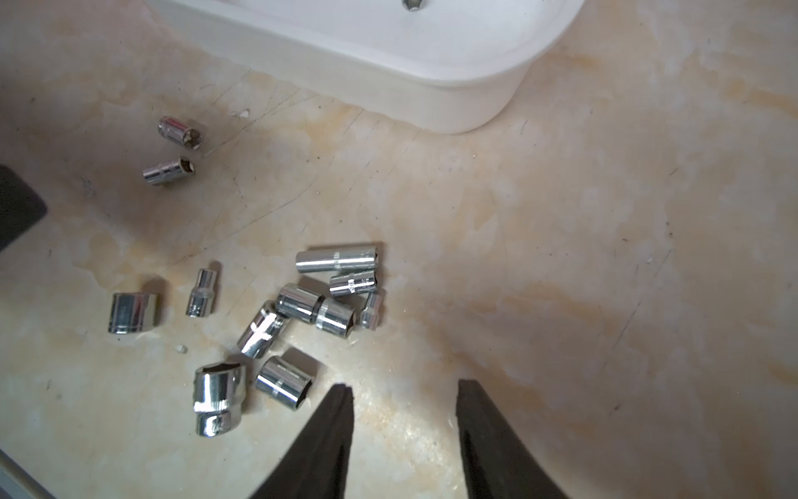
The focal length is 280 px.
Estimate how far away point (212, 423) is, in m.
0.144
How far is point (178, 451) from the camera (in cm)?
16.4
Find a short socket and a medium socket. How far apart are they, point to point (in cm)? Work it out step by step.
Short socket: pixel (200, 298), depth ~ 16.4 cm
Medium socket: pixel (284, 381), depth ~ 15.0 cm
Gap across the image ~ 6.7 cm
Depth gap = 16.4 - 15.0 = 1.4 cm
Straight-line distance = sqrt(gap across the image**2 + depth gap**2) = sqrt(6.7**2 + 1.4**2) = 6.8 cm
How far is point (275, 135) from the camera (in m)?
0.182
